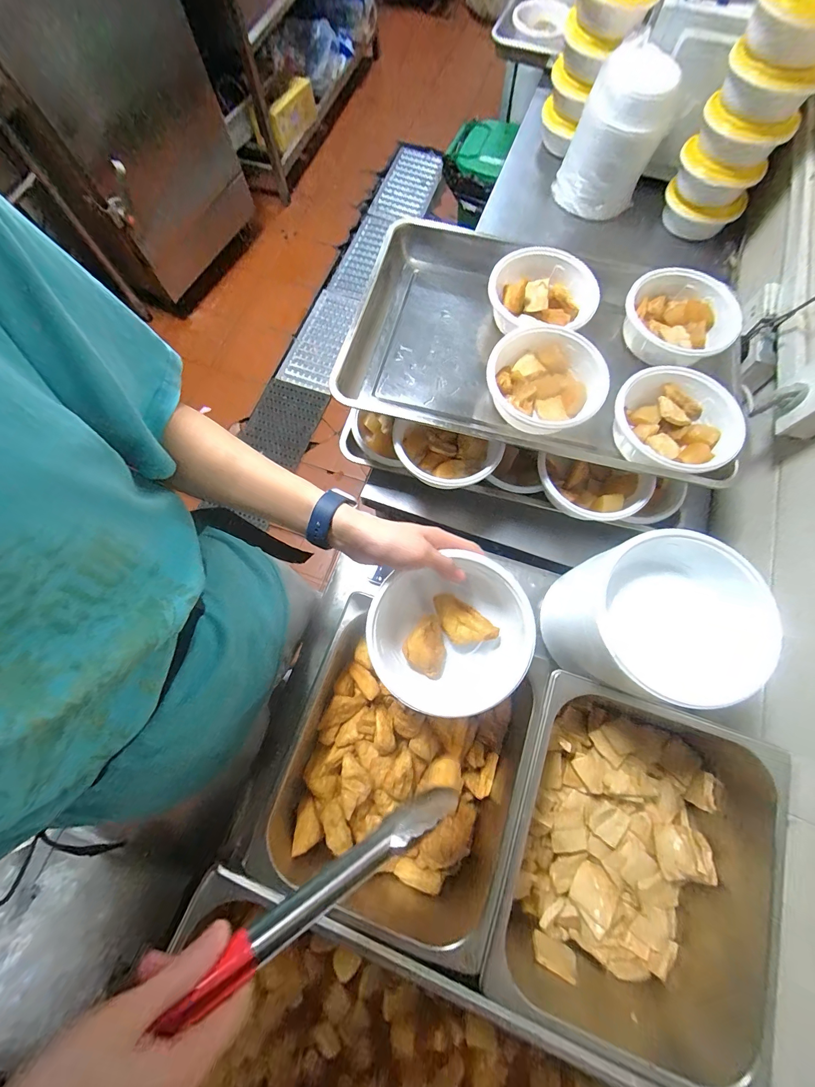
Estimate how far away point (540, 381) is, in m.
0.54
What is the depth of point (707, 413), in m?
0.52
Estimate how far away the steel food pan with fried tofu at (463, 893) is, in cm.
46.3
